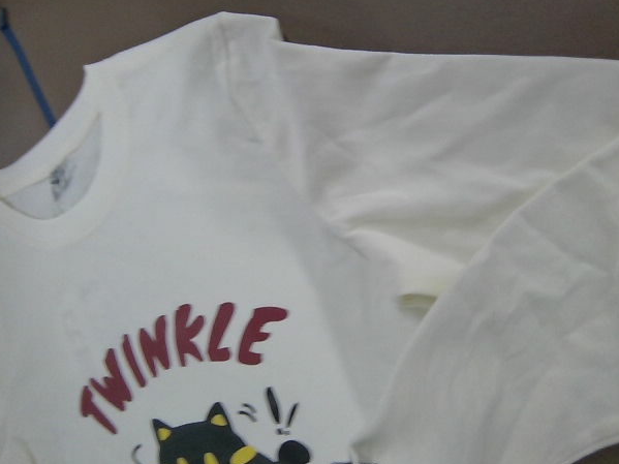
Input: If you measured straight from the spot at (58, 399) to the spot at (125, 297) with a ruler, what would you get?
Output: 13.8 cm
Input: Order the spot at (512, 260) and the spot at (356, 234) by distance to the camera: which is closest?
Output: The spot at (512, 260)
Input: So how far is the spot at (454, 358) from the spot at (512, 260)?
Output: 6.2 cm
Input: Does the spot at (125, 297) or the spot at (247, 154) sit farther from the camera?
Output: The spot at (125, 297)
